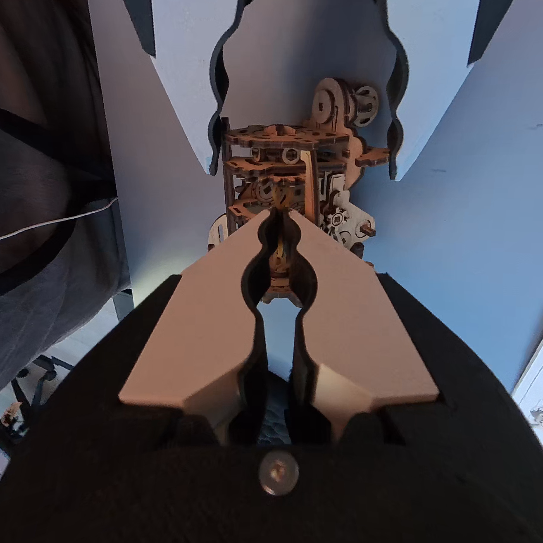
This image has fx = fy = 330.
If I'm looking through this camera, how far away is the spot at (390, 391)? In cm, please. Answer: 6.7 centimeters.
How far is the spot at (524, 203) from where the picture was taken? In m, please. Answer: 0.159 meters.
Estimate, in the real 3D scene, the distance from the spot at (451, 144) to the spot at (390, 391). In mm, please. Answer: 145 millimeters.
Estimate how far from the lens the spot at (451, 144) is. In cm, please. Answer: 16.0 centimeters.
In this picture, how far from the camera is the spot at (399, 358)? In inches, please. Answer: 2.9 inches.
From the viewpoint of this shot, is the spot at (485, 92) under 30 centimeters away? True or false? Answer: True.
